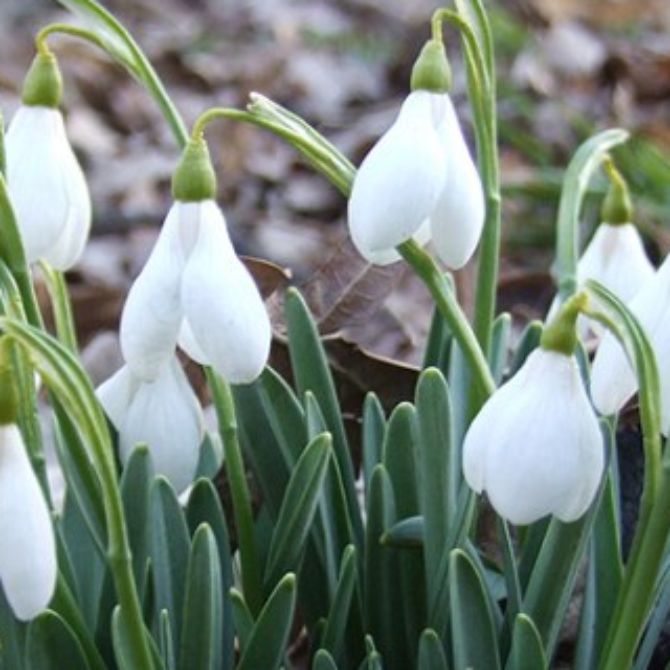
What's the range from the camera to the white snowdrop petal located at 19,526? Answer: About 25.9 centimeters.
